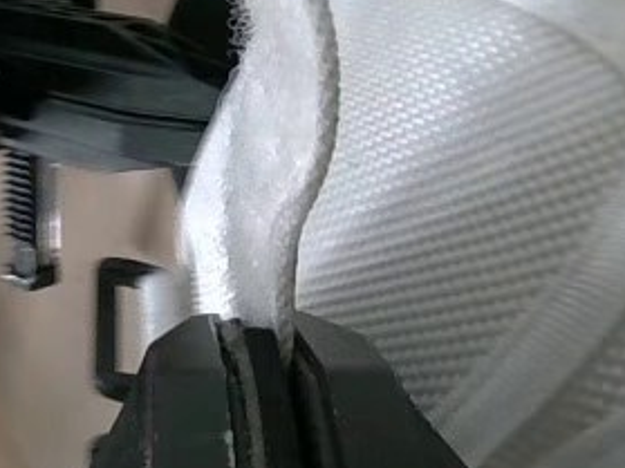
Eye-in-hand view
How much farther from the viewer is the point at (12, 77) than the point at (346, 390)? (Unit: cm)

10.9 cm.

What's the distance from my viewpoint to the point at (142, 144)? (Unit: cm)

18.0 cm.

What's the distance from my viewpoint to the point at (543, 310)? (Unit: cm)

9.4 cm.

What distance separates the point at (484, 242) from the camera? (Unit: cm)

9.8 cm.

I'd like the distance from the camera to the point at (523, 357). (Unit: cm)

9.5 cm.

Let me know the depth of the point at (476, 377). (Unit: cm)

9.6 cm.

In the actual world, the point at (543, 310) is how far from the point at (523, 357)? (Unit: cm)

0.5 cm.

